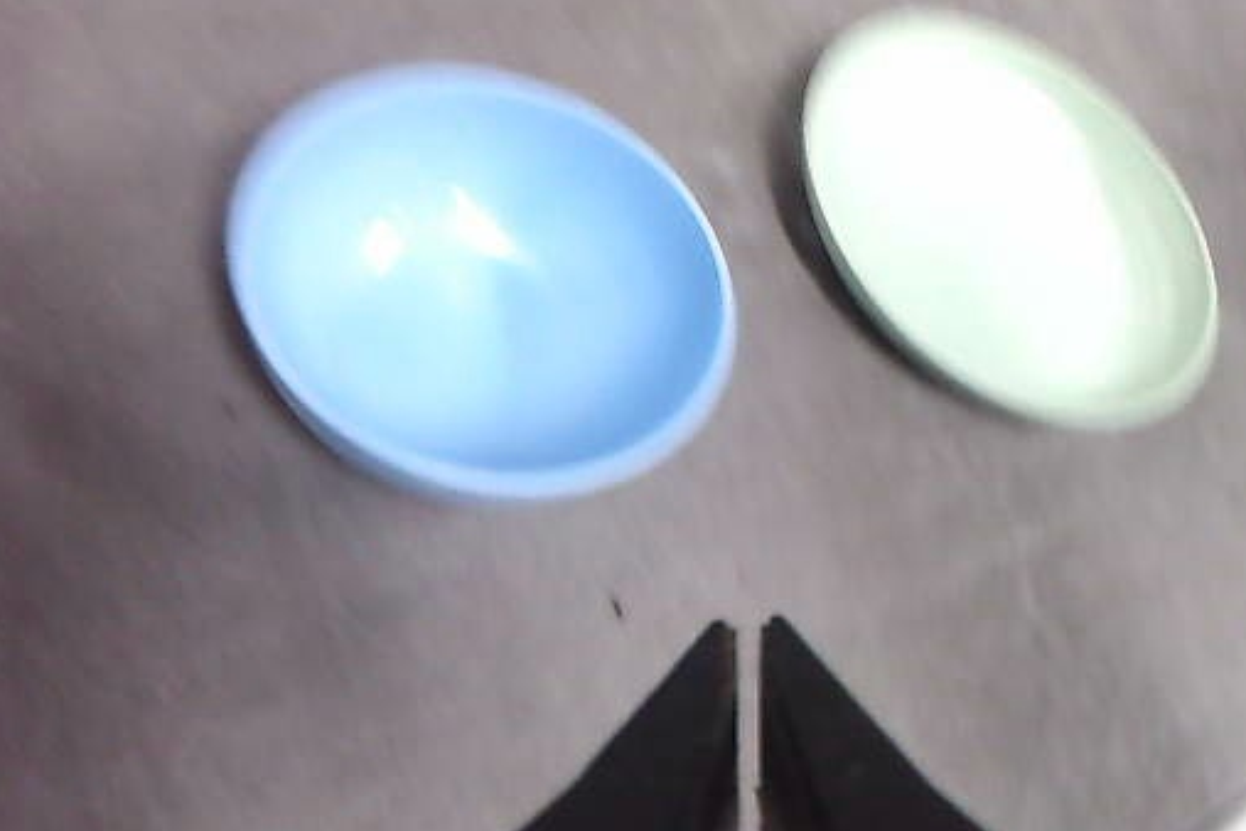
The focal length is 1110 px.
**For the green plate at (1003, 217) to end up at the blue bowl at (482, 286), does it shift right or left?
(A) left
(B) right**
A

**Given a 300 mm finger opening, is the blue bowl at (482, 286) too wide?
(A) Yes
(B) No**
B

